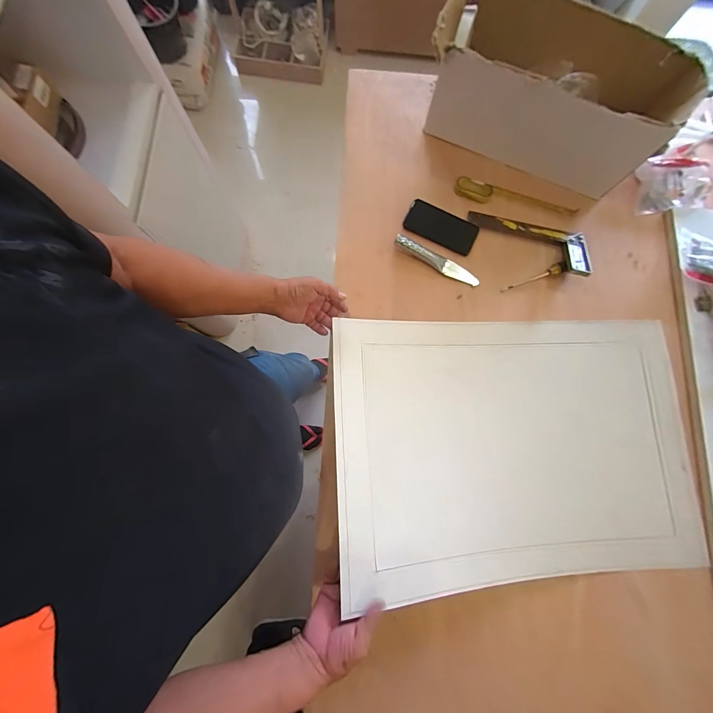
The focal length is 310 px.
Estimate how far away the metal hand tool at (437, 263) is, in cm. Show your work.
Edges: (395, 238), (478, 285)
Actual size across the line of sight ~ 20.6 cm
Apparent size = sqrt((478 - 395)**2 + (285 - 238)**2) = 95 px
Distance = focal length * actual size / apparent size = 310 * 20.6 / 95 = 67.2 cm
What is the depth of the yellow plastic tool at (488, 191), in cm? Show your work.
Edges: (456, 181), (575, 214)
Actual size across the line of sight ~ 27.9 cm
Apparent size = sqrt((575 - 456)**2 + (214 - 181)**2) = 123 px
Distance = focal length * actual size / apparent size = 310 * 27.9 / 123 = 70.3 cm
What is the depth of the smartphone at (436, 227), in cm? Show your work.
Edges: (407, 212), (474, 243)
Actual size across the line of sight ~ 16.5 cm
Apparent size = sqrt((474 - 407)**2 + (243 - 212)**2) = 74 px
Distance = focal length * actual size / apparent size = 310 * 16.5 / 74 = 69.1 cm
